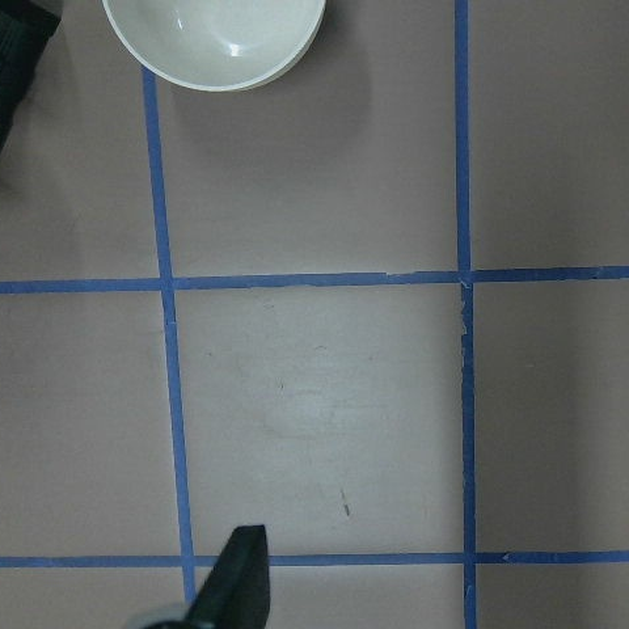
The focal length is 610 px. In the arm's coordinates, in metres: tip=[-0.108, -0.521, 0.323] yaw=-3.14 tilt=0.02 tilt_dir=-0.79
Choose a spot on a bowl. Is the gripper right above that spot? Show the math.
Bowl: pixel (203, 45)
Spot straight below the gripper: (428, 348)
Offset right in the image ≈ -0.167 m
Offset up in the image ≈ 0.237 m
Image right, in the arm's axes = (cos(yaw), sin(yaw)) = (cos(-3.14), sin(-3.14)) = (-1.000, -0.002)
Image up, in the arm's axes = (-sin(yaw), cos(yaw)) = (0.002, -1.000)
Move = offset right · image right + offset up · image up = -0.167 · (-1.000, -0.002) + 0.237 · (0.002, -1.000) = (0.167, -0.237) m
Target = tip + move = (-0.108, -0.521) + (0.167, -0.237) = (0.059, -0.758) m
Length of the move = √(0.167² + (-0.237)²) = 0.290 m
Lined up (within 0.02 m)? 0.290 ≥ 0.02, so no
